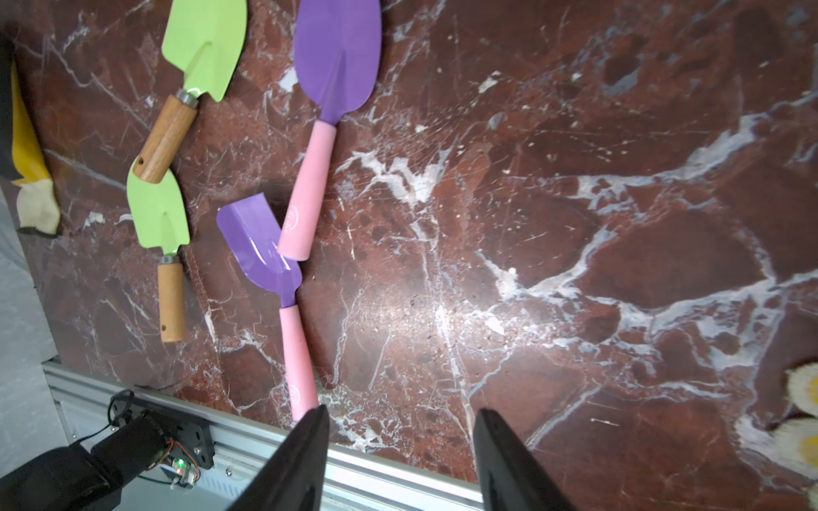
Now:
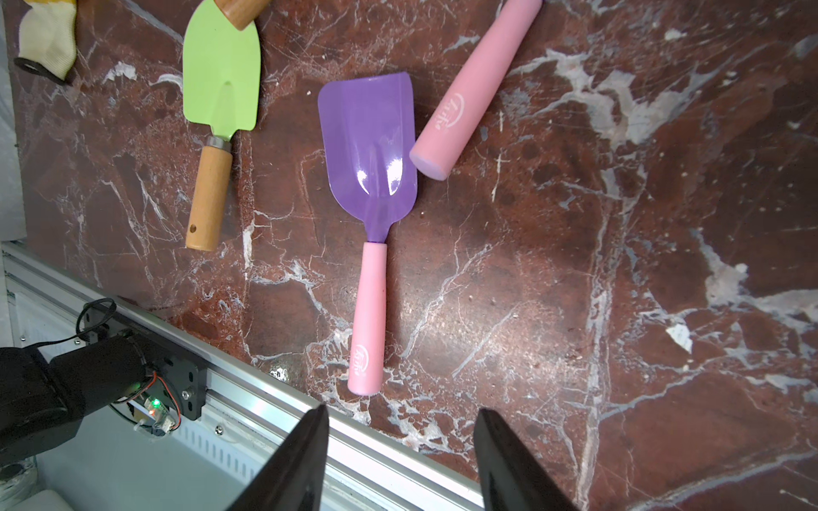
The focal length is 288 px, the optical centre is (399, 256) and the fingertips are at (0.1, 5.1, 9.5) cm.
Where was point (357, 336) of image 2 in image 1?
[289, 378]
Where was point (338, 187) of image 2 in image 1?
[252, 273]
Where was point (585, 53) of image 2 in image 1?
[375, 149]
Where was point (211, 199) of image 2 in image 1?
[172, 302]
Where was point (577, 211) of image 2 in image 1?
[406, 254]
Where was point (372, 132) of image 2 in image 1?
[258, 233]
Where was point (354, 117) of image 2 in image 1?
[245, 225]
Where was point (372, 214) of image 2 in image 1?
[281, 285]
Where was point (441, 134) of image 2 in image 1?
[289, 235]
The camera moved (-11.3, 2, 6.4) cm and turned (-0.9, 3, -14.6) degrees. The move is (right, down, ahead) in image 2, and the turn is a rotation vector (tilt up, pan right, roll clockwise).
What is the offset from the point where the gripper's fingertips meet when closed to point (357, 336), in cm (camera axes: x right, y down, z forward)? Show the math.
In image 1: (289, 378)
Lens distortion: small
With the camera's turn undone = (289, 378) rotated by (0.9, -3, 14.6) degrees = (245, 342)
Shift in x = 245 − 357 = -112 px
Pixels from centre = 245 − 399 = -154 px
Depth = (focal length × move right − pixels from centre × move ahead) / shift = (288 × (-11.3) − (-154) × 6.4) / (-112) = (-3254.4 − (-985.6)) / (-112) = -2268.8 / (-112) = 20.3 cm
Right of the camera ≈ -3.0 cm
Down from the camera ≈ 5.2 cm
From the fingertips = (right, down, depth) − fingertips = (-3.0, 5.2, 20.3) − (0.1, 5.1, 9.5) = (-3.1, 0.1, 10.8) cm
Is that point where the fingertips would close? no
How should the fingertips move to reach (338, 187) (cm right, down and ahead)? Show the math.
In image 1: (252, 273)
Lens distortion: small
With the camera's turn undone = (252, 273) rotated by (0.9, -3, 14.6) degrees = (234, 228)
Shift in x = 234 − 338 = -104 px
Pixels from centre = 234 − 399 = -165 px
Depth = (focal length × move right − pixels from centre × move ahead) / shift = (288 × (-11.3) − (-165) × 6.4) / (-104) = (-3254.4 − (-1056)) / (-104) = -2198.4 / (-104) = 21.1 cm
Right of the camera ≈ -4.5 cm
Down from the camera ≈ -4.7 cm
From the fingertips = (right, down, depth) − fingertips = (-4.5, -4.7, 21.1) − (0.1, 5.1, 9.5) = (-4.6, -9.8, 11.6) cm
Is that point where the fingertips would close? no
